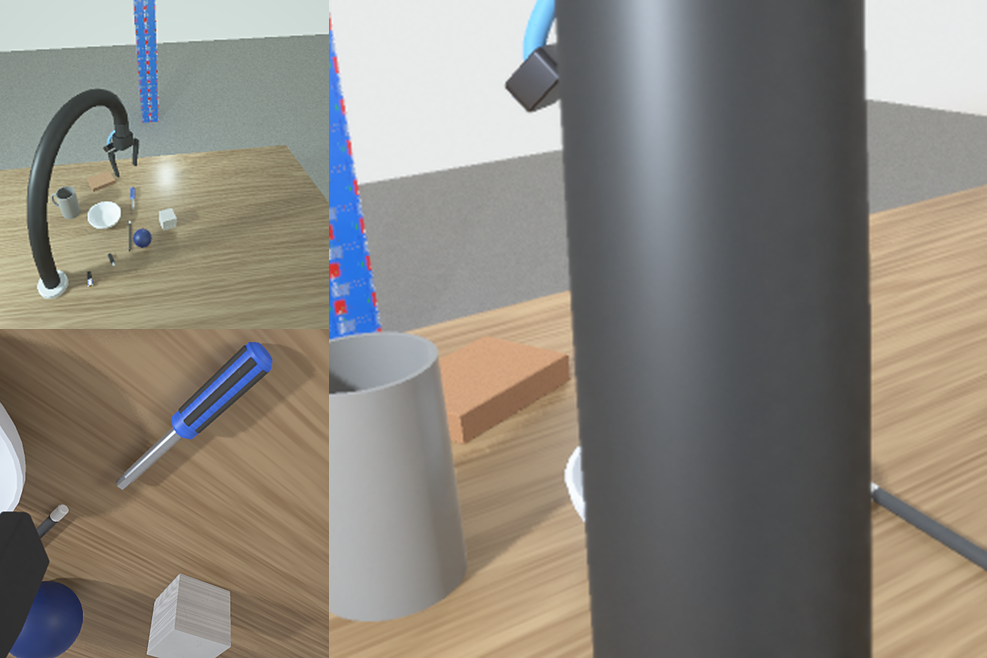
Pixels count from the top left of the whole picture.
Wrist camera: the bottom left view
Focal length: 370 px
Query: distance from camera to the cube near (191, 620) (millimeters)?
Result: 303 millimeters
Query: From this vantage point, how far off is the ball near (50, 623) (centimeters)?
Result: 31.1 centimeters
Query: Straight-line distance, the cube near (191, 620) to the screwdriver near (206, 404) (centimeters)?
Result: 18.5 centimeters
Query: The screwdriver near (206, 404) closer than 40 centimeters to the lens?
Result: Yes
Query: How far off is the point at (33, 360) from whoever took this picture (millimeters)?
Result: 212 millimeters
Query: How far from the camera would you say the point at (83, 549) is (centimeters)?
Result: 32.1 centimeters
